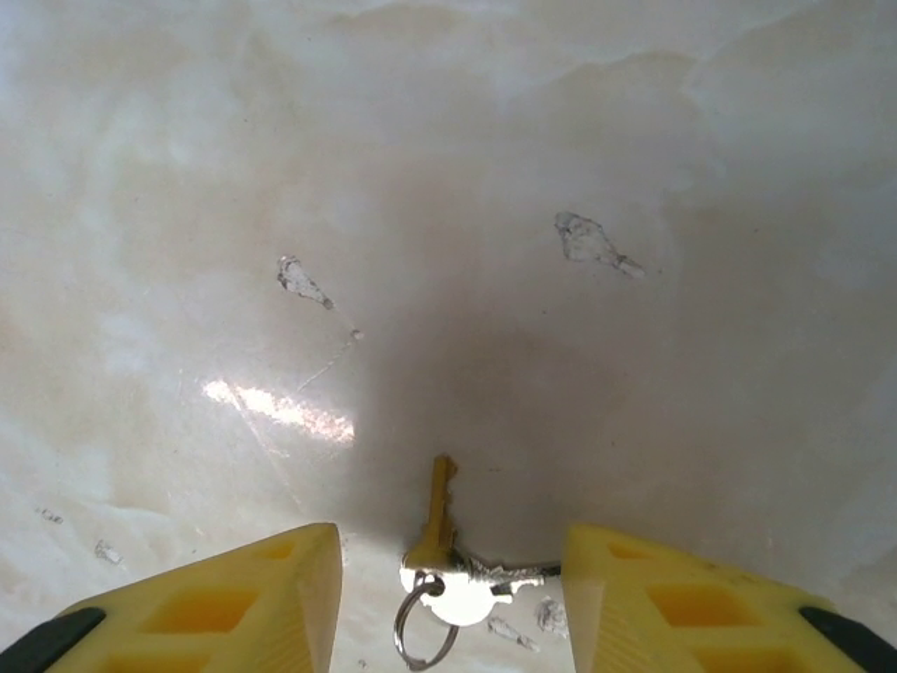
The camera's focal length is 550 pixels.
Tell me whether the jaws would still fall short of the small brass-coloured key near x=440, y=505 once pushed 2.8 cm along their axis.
No
